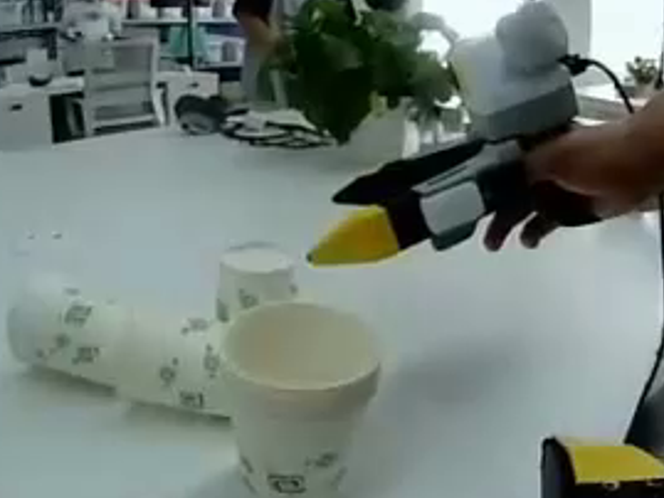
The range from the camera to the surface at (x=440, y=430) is 32.1 cm.
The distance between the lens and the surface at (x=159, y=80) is 313.9 cm.
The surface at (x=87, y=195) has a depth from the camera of 73.3 cm.
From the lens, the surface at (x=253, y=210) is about 70.6 cm away.
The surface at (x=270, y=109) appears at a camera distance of 153.3 cm.
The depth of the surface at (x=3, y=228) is 59.2 cm.
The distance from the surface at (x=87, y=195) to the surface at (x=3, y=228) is 16.2 cm.
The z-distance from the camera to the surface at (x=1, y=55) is 407.1 cm.
